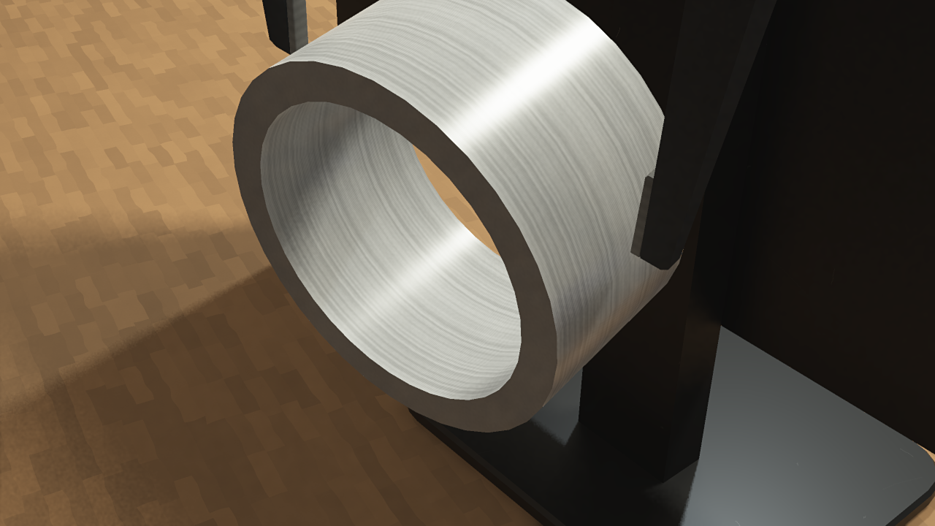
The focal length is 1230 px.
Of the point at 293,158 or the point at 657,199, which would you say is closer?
the point at 657,199

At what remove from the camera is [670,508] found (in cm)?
54.8

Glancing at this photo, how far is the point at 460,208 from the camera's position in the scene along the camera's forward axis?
77.2 centimetres

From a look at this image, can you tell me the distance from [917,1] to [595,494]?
0.259 meters

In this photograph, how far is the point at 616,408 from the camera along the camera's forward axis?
56.7 cm

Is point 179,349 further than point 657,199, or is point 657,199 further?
point 179,349

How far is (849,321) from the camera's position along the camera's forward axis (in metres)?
0.475

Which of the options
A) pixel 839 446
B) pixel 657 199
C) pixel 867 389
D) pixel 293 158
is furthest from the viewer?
pixel 839 446

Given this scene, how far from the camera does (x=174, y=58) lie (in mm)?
948

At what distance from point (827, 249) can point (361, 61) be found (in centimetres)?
28.3

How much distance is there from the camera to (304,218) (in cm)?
29.8

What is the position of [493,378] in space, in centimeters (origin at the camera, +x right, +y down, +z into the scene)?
(0.6, 2.6, 28.0)

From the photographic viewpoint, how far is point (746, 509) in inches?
21.56

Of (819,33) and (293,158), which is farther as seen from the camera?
(819,33)

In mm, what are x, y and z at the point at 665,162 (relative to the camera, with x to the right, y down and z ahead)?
(36, -18, 225)

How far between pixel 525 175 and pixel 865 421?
16.48 inches

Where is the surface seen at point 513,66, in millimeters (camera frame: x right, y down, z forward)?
(9, -39, 242)

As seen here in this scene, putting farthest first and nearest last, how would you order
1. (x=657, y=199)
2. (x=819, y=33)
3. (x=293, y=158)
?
(x=819, y=33) > (x=293, y=158) > (x=657, y=199)

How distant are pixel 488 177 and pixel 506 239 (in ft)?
0.043

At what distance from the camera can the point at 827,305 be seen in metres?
0.481

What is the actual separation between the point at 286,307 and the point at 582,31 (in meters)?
0.455

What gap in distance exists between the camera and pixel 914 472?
1.866 feet
